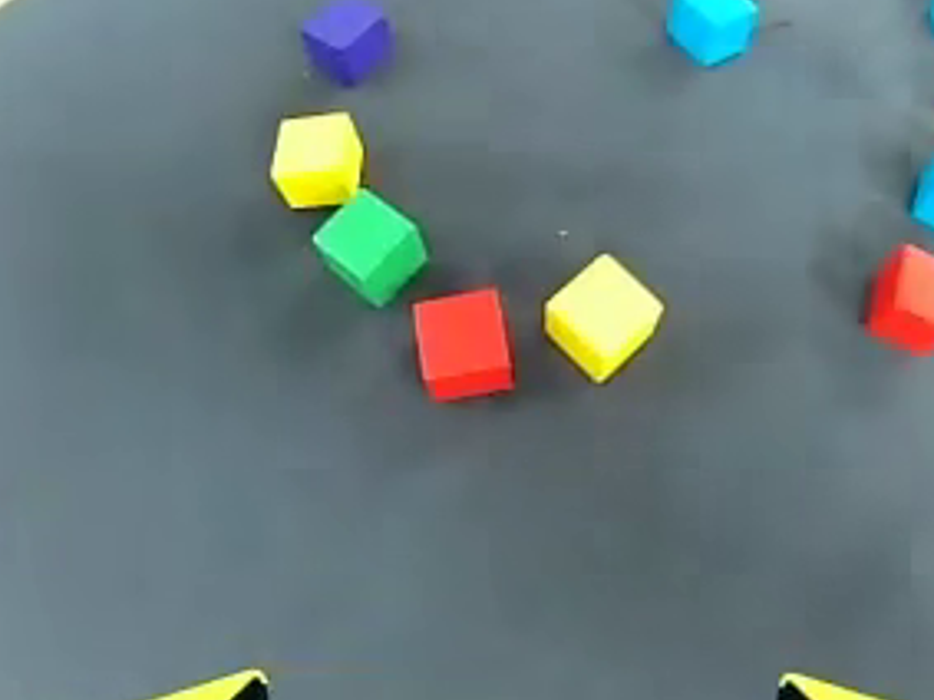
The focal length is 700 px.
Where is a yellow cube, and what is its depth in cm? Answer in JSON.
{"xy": [602, 315], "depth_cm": 24.0}
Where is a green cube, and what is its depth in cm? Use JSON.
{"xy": [367, 242], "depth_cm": 25.0}
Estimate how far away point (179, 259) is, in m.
0.29
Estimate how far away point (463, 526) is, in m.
0.26
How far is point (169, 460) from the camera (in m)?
0.27
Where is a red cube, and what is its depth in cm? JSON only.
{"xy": [463, 341], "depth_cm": 24.0}
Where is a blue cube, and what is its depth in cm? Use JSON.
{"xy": [711, 21], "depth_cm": 27.3}
